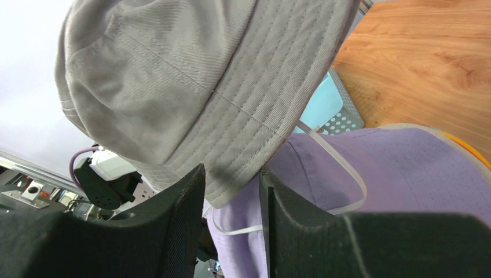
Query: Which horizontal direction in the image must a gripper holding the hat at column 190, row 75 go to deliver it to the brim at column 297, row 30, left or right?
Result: right
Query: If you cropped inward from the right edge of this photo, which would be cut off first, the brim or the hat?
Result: the brim
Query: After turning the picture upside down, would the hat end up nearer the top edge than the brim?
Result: yes
